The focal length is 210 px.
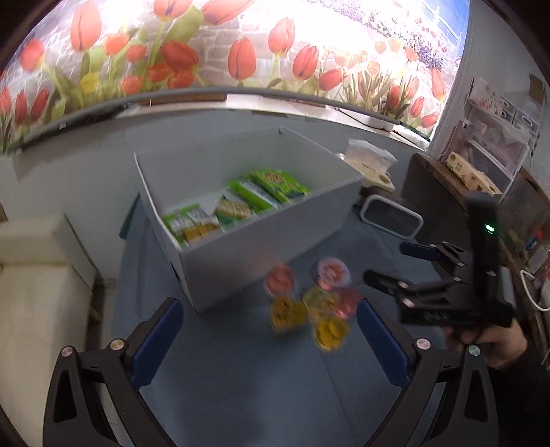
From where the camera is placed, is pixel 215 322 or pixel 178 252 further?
pixel 215 322

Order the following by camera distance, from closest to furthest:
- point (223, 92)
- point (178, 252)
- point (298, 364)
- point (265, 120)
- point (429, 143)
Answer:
point (178, 252), point (298, 364), point (223, 92), point (265, 120), point (429, 143)

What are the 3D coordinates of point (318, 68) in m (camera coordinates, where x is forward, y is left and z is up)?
(0.368, -0.108, 0.395)

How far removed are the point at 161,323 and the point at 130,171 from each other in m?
0.529

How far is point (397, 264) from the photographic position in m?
0.345

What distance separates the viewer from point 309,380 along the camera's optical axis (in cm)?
19.7

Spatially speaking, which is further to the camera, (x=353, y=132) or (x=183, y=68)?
(x=353, y=132)

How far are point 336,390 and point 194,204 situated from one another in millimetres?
354

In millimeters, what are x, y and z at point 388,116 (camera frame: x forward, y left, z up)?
(522, -376, 391)

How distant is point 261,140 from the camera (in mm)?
375

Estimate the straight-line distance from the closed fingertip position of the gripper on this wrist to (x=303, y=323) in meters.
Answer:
0.129

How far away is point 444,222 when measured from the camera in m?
1.015

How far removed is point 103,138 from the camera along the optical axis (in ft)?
1.153

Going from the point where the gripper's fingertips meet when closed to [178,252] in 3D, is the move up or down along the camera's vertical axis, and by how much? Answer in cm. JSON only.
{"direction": "up", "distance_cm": 2.4}

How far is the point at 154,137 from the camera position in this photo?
0.405 meters

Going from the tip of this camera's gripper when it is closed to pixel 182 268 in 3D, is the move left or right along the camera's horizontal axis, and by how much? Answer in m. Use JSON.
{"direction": "left", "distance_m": 0.074}

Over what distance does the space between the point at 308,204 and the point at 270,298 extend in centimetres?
12.7

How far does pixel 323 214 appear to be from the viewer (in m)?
0.276

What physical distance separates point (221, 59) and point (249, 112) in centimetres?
15.1

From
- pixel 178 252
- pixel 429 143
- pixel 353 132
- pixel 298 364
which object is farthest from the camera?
pixel 429 143

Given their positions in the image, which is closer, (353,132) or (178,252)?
(178,252)

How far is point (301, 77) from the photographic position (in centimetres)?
38.1

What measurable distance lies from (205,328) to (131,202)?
485 mm

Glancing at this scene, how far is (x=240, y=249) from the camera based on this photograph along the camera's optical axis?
19.7 centimetres

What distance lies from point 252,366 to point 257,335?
3.9 cm

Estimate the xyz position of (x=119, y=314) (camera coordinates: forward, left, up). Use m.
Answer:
(0.202, 0.192, -0.096)

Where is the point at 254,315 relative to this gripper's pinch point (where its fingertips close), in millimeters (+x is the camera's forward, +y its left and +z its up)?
(115, 21, -59)
